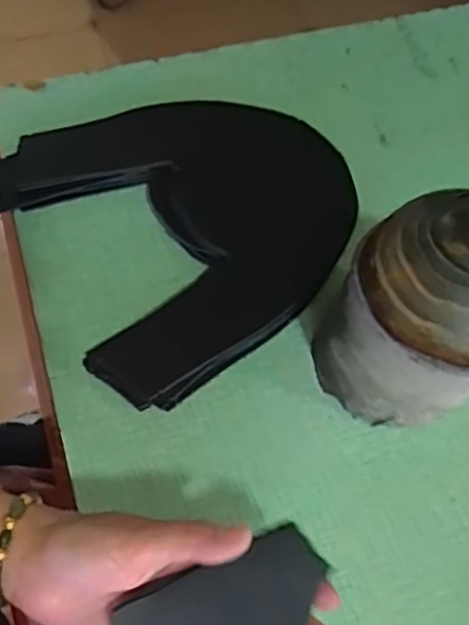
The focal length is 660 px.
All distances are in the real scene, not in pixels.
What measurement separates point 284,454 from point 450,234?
18.7cm

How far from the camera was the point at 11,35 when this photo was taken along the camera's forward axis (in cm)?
149.3

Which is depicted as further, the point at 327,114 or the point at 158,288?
the point at 327,114

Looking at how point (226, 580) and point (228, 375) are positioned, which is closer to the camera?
point (226, 580)

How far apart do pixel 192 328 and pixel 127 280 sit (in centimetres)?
6.4

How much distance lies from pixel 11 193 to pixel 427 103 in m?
0.364

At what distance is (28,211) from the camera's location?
497mm

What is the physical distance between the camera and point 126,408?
17.64 inches

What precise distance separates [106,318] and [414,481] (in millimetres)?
235

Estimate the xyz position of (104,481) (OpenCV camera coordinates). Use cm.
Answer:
(-8.5, 10.9, 42.6)

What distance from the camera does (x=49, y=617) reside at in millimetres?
330

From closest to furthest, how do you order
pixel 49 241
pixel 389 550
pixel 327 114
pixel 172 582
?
pixel 172 582
pixel 389 550
pixel 49 241
pixel 327 114

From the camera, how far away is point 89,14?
1.568 m

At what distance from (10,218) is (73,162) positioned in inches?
2.70

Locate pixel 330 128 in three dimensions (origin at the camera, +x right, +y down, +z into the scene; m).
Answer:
(0.080, -0.157, 0.571)

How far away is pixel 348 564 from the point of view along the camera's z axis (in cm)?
42.7

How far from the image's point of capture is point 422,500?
17.76 inches

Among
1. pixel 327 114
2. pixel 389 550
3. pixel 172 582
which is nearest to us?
pixel 172 582

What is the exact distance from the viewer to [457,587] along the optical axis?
43.2cm

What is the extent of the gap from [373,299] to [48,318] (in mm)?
227

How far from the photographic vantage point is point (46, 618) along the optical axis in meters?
0.330

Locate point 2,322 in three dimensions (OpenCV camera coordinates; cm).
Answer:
(-44.3, 1.8, 121.8)
